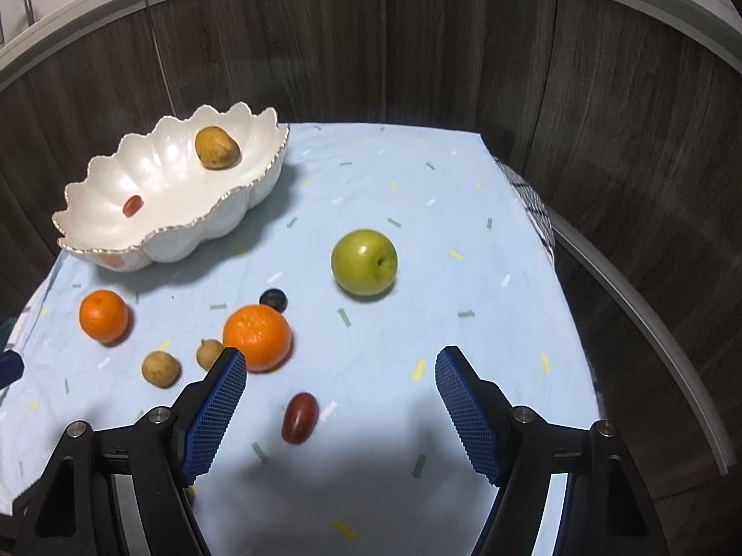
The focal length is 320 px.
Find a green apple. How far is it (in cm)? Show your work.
Position in the image: (363, 262)
Edge pixels: (364, 229), (364, 296)
Span in the image = 296 - 229 = 67 px
Actual span ~ 4.7 cm
Distance from the camera = focal length * actual span / span in the image = 320 * 4.7 / 67 = 22.4 cm
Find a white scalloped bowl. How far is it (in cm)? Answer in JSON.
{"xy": [238, 209], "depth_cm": 24.6}
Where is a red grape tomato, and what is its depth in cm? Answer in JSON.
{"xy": [299, 418], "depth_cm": 16.5}
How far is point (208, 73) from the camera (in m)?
0.449
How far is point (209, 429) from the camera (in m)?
0.078
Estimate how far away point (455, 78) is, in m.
0.425
